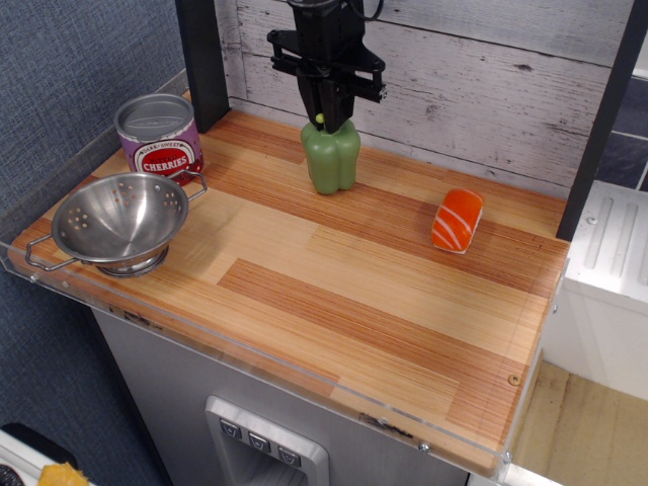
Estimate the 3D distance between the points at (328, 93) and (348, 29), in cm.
4.7
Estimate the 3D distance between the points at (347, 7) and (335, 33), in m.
0.020
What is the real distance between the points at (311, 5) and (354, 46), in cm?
5.4
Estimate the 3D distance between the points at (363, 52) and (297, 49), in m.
0.050
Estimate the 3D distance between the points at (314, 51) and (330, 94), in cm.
3.3
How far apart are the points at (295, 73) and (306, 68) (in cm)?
2.1
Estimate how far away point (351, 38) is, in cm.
44.5
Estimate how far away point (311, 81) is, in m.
0.460
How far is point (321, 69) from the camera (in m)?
0.461
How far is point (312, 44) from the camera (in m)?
0.432
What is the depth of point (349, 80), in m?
0.447
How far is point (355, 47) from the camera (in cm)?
44.2
